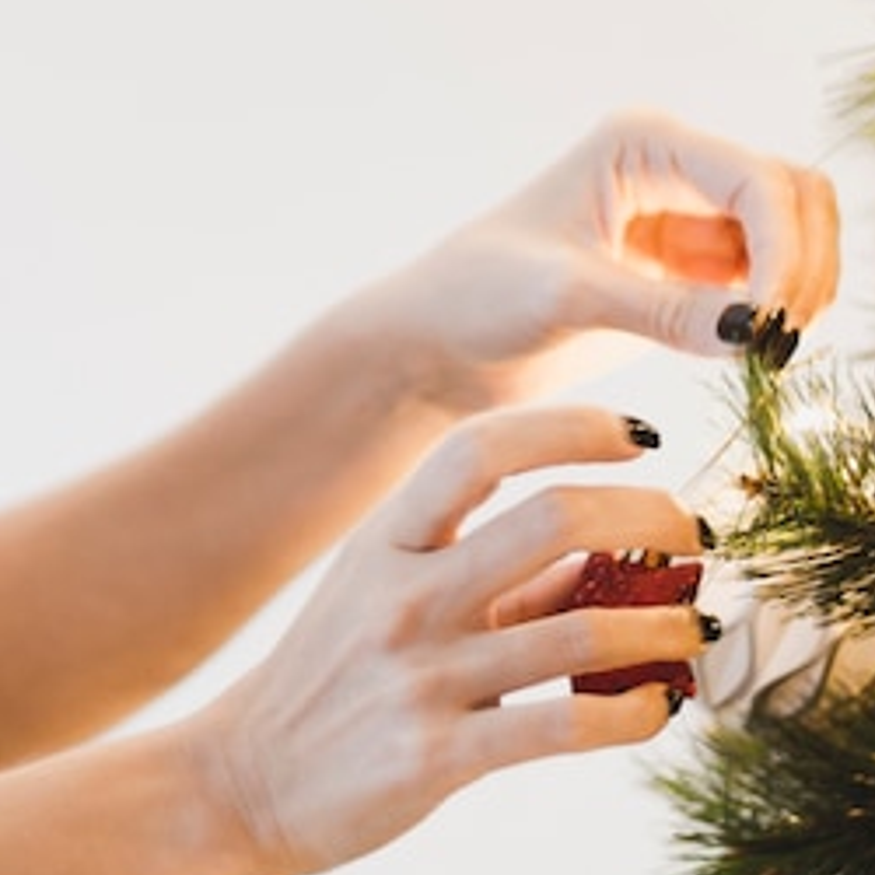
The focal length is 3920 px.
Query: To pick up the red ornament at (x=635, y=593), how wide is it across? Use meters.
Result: It's about 0.04 m across.
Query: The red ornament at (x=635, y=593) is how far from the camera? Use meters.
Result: Looks like 1.21 m.
